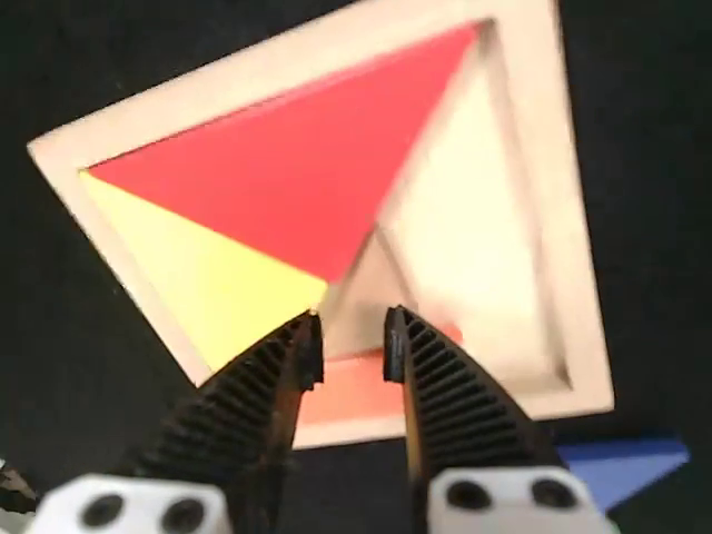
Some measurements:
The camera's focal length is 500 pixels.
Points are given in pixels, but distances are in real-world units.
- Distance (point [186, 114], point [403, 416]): 10.5 cm
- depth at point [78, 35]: 11.4 cm
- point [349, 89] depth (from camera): 10.6 cm
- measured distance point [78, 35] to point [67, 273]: 6.9 cm
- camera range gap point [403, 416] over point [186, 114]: 4.2 cm
